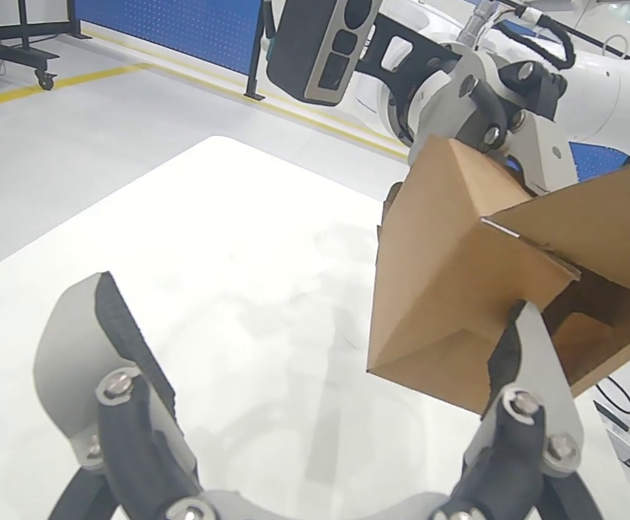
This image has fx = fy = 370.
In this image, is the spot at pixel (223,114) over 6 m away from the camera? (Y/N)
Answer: N
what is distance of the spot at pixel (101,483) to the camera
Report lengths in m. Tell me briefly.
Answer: Looks like 0.07 m.
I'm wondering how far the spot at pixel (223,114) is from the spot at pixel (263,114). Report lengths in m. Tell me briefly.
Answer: Approximately 0.35 m.
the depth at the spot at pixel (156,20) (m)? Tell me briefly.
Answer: That's 2.86 m.
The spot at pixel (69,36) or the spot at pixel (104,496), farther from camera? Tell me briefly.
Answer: The spot at pixel (69,36) is the more distant one.
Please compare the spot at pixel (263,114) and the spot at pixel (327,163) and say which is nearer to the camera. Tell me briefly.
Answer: The spot at pixel (327,163).
